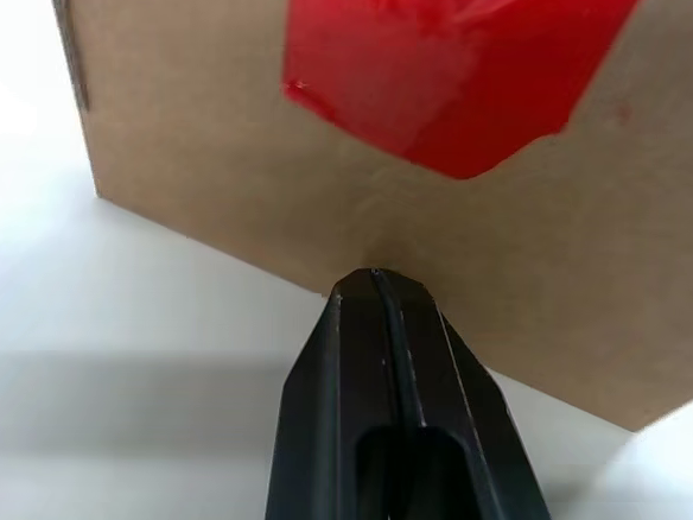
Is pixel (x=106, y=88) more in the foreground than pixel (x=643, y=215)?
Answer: nope
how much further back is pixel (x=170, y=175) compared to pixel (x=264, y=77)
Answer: 2.4 centimeters
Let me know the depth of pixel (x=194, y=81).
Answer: 8.2 centimeters
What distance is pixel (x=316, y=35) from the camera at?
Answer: 6.9 centimeters
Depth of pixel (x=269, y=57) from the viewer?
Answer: 7.4 centimeters
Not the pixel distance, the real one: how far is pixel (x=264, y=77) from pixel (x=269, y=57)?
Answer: 0.4 centimeters
